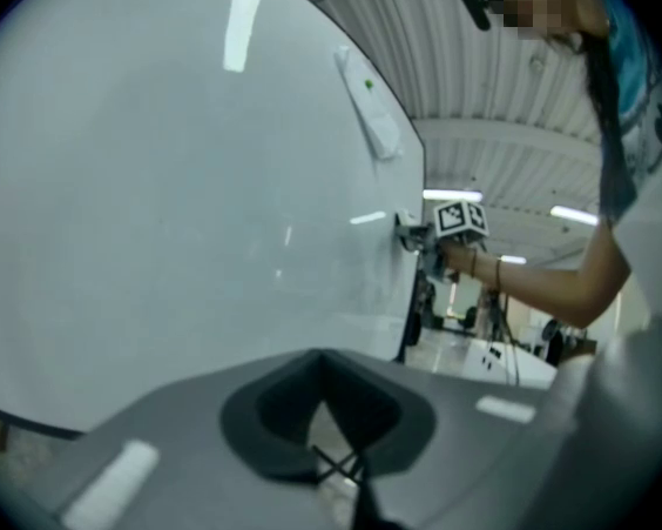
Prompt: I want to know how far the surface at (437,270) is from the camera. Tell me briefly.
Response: The surface at (437,270) sits about 34.2cm away.

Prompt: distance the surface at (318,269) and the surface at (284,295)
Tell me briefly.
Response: Looks like 6.6cm.

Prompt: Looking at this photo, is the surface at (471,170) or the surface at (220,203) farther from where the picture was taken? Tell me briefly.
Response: That would be the surface at (471,170).

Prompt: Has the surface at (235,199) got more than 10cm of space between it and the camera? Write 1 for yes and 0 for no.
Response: 1

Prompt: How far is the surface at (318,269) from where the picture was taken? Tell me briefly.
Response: 26.3cm.

